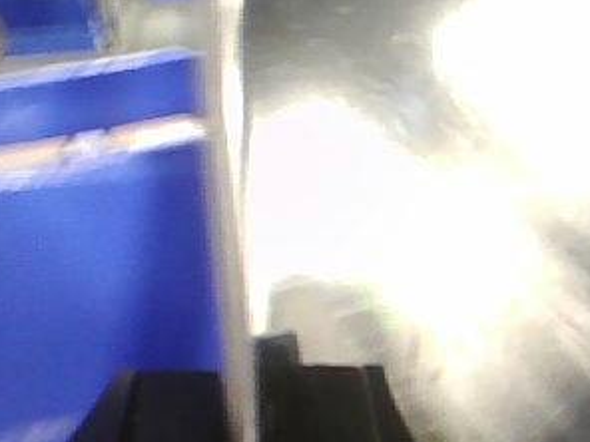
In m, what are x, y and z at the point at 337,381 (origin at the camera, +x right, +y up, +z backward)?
(0.005, -0.017, -0.111)

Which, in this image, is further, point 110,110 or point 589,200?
point 110,110

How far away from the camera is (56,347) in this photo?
60.6 centimetres

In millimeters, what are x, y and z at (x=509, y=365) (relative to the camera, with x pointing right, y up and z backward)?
(40, -27, -193)

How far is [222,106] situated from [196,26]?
15 millimetres

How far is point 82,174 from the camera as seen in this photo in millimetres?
593

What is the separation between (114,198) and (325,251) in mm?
431

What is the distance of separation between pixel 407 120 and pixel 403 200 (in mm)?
15

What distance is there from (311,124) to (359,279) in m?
0.030

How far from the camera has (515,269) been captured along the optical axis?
0.642 feet

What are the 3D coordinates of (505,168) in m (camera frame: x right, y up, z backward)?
(0.041, 0.011, -0.198)

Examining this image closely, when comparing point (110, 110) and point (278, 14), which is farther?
point (110, 110)

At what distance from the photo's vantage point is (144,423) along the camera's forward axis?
104 mm

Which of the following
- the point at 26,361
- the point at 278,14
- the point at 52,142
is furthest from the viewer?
the point at 52,142

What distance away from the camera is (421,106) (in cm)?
19.1

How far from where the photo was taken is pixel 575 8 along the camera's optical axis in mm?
203

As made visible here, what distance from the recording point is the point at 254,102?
177 millimetres

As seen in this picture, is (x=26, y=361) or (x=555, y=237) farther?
(x=26, y=361)

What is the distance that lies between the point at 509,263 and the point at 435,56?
0.042 meters

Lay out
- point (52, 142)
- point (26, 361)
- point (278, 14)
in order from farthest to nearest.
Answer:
point (52, 142)
point (26, 361)
point (278, 14)

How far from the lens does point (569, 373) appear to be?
0.645ft

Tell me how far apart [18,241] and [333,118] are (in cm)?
43.7

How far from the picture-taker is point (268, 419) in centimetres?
10.4
